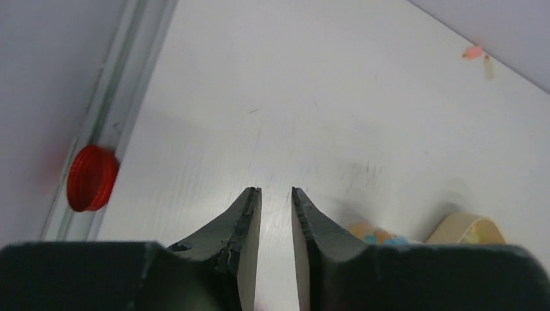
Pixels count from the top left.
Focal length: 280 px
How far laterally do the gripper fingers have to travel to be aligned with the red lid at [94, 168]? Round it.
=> 7in left
